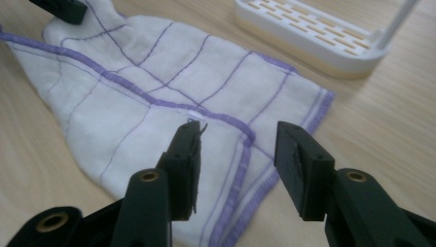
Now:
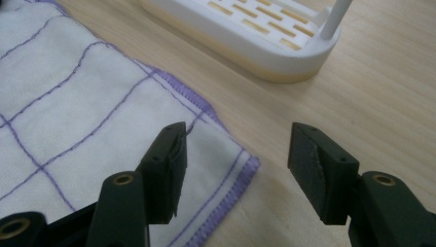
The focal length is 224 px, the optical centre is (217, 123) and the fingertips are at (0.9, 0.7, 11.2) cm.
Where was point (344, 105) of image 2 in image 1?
[393, 96]
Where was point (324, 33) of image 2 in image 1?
[379, 45]
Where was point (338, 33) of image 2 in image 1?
[390, 45]
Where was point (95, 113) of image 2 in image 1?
[220, 75]
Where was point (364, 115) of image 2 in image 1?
[408, 104]
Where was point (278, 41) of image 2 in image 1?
[342, 50]
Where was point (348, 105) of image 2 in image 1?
[395, 96]
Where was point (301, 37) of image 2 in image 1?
[359, 49]
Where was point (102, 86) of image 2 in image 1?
[221, 59]
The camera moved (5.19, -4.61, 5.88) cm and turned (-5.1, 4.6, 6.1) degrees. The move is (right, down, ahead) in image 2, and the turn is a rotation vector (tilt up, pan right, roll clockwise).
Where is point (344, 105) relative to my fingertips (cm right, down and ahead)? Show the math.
Match in image 1: (393, 96)
Lens distortion: small
Without the rotation = (393, 96) rotated by (5.1, -4.6, -6.1) degrees = (364, 61)
Parallax in y = 61 - 105 = -44 px
Pixels from centre = 61 - 123 = -62 px
Depth = (focal length · move down - pixels from centre · move ahead) / parallax = (224 · (-4.61) - (-62) · 5.88) / (-44) = (-1032.64 - (-364.56)) / (-44) = -668.08 / (-44) = 15.2 cm
Right of the camera = (x - centre x) · depth / focal length = (344 - 217) · 15.2 / 224 = 8.6 cm
Down from the camera = (y - centre y) · depth / focal length = (105 - 123) · 15.2 / 224 = -1.2 cm
From the fingertips = (right, down, depth) - fingertips = (8.6, -1.2, 15.2) - (0.9, 0.7, 11.2) = (7.7, -1.9, 4.0) cm
Is that point where the fingertips would close? no
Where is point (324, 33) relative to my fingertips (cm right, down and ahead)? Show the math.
Match in image 1: (379, 45)
Lens distortion: small, but the point shifts too little to triangulate reliably
Depth ≈ 13.2 cm
Right of the camera = (x - centre x) · depth / focal length = (324 - 217) · 13.2 / 224 = 6.3 cm
Down from the camera = (y - centre y) · depth / focal length = (33 - 123) · 13.2 / 224 = -5.3 cm
From the fingertips = (right, down, depth) - fingertips = (6.3, -5.3, 13.2) - (0.9, 0.7, 11.2) = (5.4, -6.0, 2.0) cm
Is that point where the fingertips would close? no
